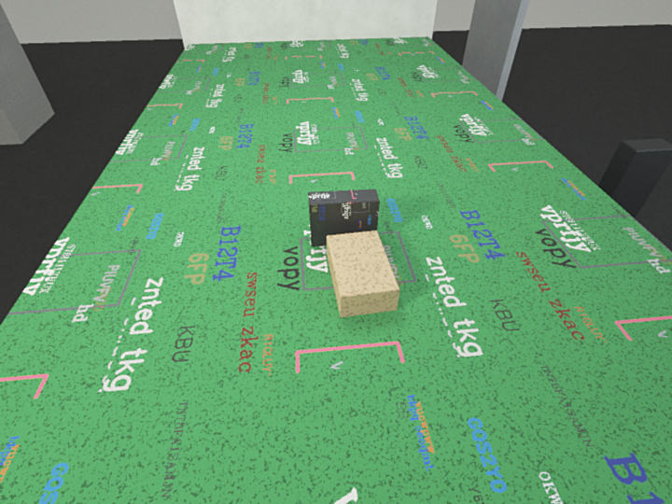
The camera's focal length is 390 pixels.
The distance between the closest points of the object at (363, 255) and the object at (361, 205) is 1.2 cm.
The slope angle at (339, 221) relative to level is 90°.
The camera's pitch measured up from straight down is 48°.
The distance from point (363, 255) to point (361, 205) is 5.6 cm.
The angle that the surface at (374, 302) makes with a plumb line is 0°.
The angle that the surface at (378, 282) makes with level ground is 0°.
